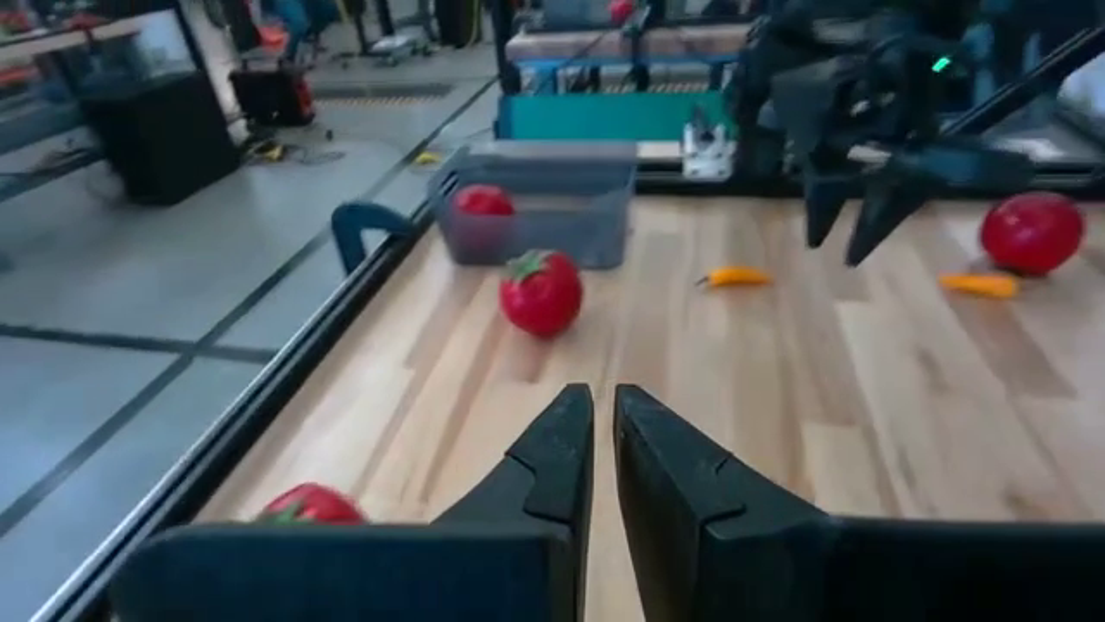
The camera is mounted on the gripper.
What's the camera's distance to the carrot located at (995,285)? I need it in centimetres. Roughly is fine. About 45 centimetres from the camera.
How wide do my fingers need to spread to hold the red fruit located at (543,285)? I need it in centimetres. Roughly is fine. It measures about 6 centimetres.
